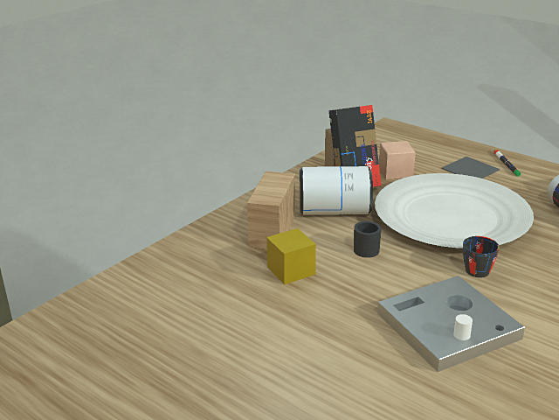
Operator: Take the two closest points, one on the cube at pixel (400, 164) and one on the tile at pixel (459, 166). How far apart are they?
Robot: Approx. 6 centimeters
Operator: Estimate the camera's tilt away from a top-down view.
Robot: Approx. 61°
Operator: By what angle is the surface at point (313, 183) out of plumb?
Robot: Approx. 46°
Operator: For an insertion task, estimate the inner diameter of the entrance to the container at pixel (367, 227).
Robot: Approx. 3 centimeters
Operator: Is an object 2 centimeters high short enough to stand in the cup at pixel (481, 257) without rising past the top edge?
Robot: Yes
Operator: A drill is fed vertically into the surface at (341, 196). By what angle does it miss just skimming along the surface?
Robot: Approx. 14°
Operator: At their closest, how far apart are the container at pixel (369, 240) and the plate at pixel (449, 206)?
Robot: Approx. 3 centimeters
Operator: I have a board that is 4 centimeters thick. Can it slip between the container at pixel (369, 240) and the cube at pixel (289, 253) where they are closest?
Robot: Yes
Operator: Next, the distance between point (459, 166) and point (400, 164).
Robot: Approx. 12 centimeters
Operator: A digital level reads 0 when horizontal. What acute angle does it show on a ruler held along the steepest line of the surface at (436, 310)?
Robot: Approx. 0°
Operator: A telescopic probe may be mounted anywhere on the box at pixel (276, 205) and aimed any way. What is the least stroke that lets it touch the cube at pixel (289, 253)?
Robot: Approx. 3 centimeters
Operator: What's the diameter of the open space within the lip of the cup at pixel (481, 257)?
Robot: Approx. 4 centimeters
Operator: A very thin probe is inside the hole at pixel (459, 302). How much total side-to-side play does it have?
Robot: Approx. 3 centimeters
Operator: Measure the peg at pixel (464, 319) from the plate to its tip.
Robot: Approx. 2 centimeters
